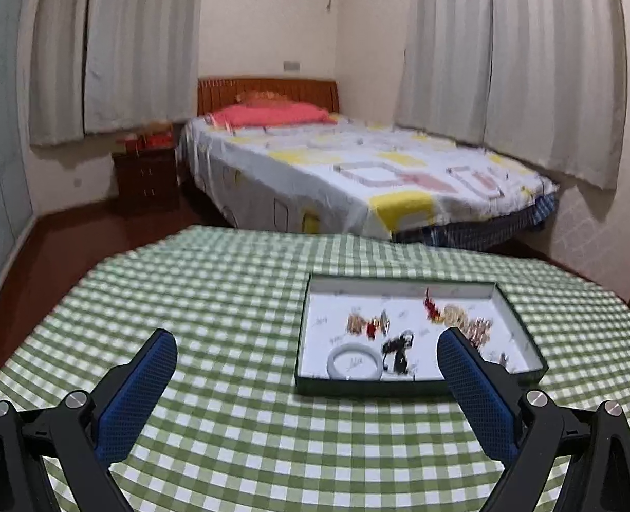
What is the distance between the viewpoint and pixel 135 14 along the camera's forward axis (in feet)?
4.996

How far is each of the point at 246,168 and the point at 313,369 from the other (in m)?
1.047

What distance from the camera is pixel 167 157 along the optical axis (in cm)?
196.3

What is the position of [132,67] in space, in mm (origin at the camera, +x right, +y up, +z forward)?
(-1336, 1375, 1737)

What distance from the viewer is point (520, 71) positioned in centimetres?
130.5

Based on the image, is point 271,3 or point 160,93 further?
point 271,3

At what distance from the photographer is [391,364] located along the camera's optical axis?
0.383 meters

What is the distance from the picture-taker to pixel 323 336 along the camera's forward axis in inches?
16.85

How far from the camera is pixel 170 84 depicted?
1962 mm

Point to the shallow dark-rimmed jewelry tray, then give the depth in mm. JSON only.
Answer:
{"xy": [411, 387], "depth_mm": 324}

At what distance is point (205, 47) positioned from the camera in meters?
2.050

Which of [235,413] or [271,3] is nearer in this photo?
[235,413]

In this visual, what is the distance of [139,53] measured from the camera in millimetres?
1713

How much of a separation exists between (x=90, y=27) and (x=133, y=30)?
34.7 centimetres

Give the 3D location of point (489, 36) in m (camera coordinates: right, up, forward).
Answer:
(1.095, 1.341, 1.387)

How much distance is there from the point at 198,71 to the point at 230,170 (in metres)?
1.407

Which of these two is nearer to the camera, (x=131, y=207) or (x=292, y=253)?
(x=292, y=253)

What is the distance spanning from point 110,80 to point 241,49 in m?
1.136
